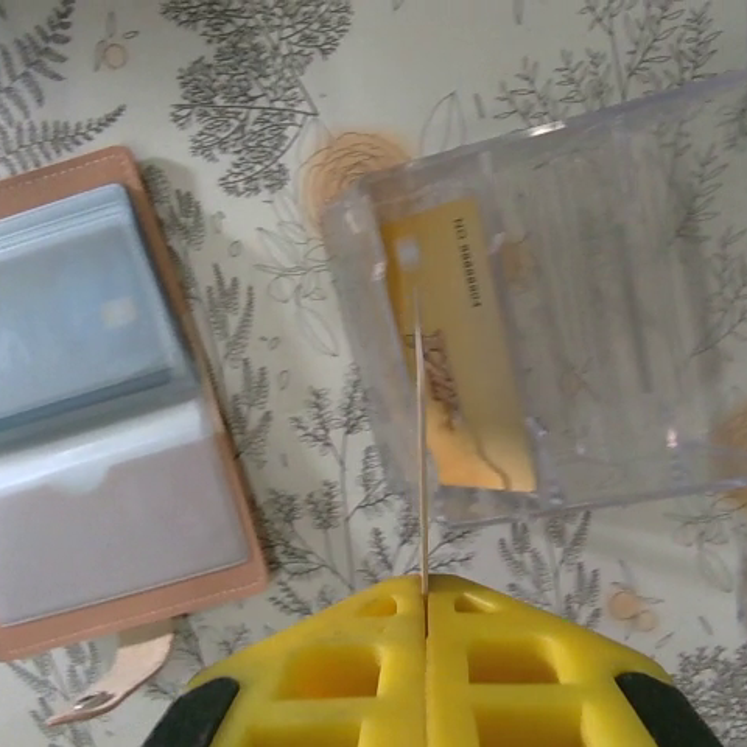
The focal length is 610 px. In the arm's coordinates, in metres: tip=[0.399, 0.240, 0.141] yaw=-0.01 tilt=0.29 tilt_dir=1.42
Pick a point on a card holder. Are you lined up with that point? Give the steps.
Card holder: pixel (98, 520)
Going straight down, the gripper lands at: (405, 420)
Gap right in the picture ≈ -0.109 m
Gap up in the picture ≈ -0.031 m
Picture right, in the arm's axes = (cos(yaw), sin(yaw)) = (cos(-0.01), sin(-0.01)) = (1.000, -0.010)
Picture up, in the arm's axes = (-sin(yaw), cos(yaw)) = (0.010, 1.000)
Move = gap right * picture right + gap up * picture up = -0.109 * (1.000, -0.010) + (-0.031) * (0.010, 1.000) = (-0.109, -0.030) m
Goal = tip + move = (0.399, 0.240) + (-0.109, -0.030) = (0.290, 0.210) m
Length of the move = sqrt((-0.109)^2 + (-0.030)^2) = 0.113 m
Lined up (within 0.02 m)? 0.113 >= 0.02, so no
